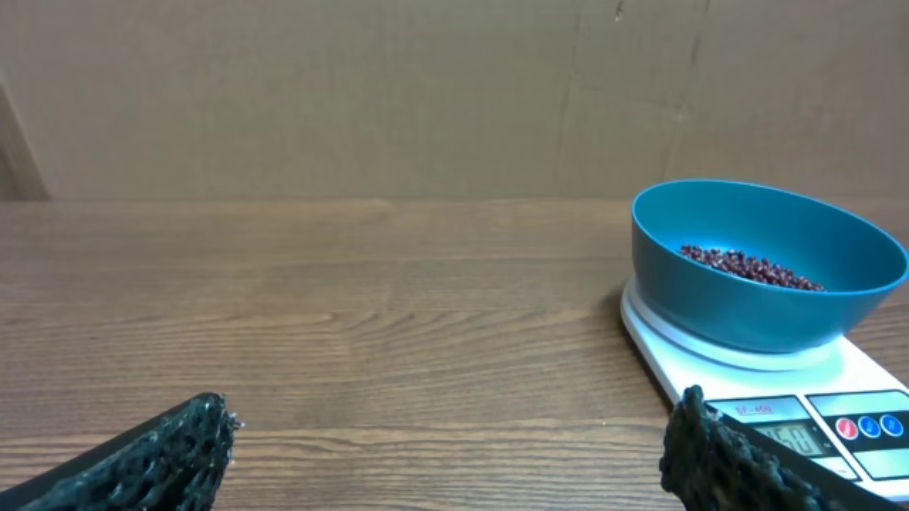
The sideways correction needed to align the end effector with the bowl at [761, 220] is 257 millimeters right.
Measured along the approach axis, the fingertips are short of the scale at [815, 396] by 153 millimeters.
The lateral offset of the scale from the gripper fingertips is 230 millimeters right.
